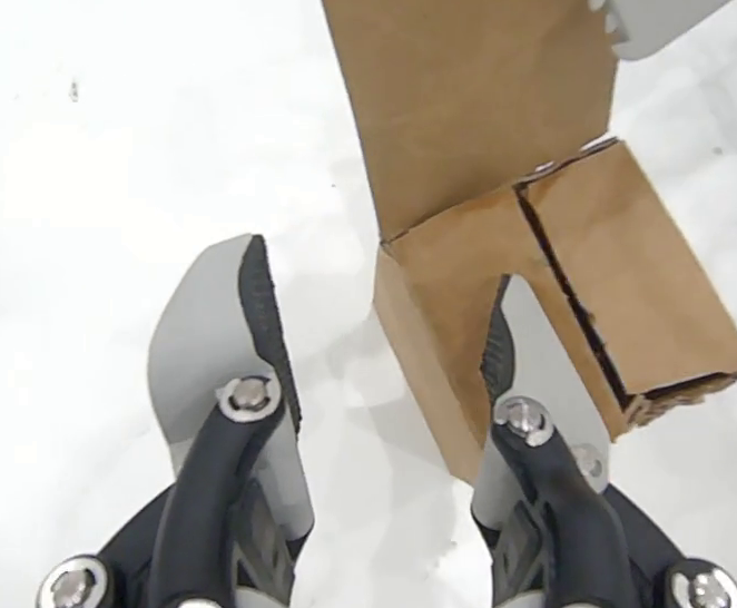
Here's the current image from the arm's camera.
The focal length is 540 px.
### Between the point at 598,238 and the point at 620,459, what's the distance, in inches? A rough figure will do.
About 4 inches.

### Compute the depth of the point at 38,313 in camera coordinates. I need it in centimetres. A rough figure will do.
Around 23 centimetres.

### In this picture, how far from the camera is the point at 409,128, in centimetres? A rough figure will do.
The point at 409,128 sits about 13 centimetres away.

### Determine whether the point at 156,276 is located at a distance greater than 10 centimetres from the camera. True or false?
True.

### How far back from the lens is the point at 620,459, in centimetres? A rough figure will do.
Its depth is about 21 centimetres.

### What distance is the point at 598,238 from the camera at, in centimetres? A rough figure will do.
That's 15 centimetres.

